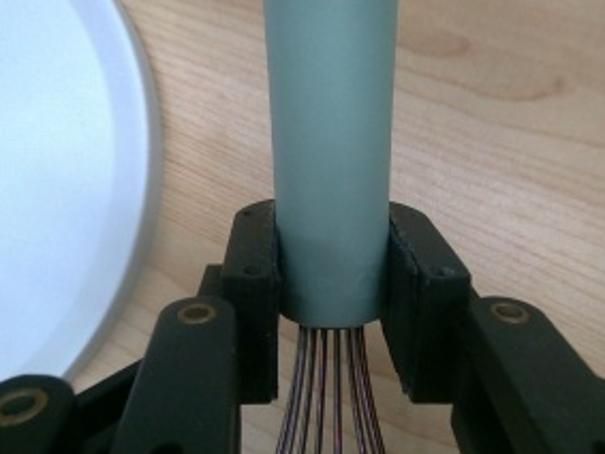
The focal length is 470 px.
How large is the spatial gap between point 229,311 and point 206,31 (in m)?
0.122

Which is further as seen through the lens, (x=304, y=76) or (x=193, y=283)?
(x=193, y=283)

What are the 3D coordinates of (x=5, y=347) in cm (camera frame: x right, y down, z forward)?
(-9.7, 4.0, 15.0)

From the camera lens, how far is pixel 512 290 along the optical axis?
149 mm

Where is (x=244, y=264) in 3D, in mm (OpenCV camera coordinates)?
(-10, 6, 79)

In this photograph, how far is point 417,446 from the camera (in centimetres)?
14.8

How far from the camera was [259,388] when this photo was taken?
81 mm

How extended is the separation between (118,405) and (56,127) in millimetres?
114

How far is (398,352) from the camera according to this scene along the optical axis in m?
0.086

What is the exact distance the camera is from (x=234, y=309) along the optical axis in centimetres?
7.3

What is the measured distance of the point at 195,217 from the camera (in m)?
0.158

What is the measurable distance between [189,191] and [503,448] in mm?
122

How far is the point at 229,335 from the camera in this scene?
6.7 centimetres

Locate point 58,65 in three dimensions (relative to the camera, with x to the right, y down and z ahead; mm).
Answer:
(-80, -53, 151)

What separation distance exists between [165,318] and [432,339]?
44 millimetres

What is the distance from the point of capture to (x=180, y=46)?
0.161m

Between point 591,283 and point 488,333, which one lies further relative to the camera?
point 591,283

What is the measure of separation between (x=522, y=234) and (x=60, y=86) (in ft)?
0.516

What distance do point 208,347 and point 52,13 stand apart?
0.141 metres

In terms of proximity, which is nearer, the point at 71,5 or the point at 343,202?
the point at 343,202

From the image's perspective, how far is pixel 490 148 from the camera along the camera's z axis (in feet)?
0.497
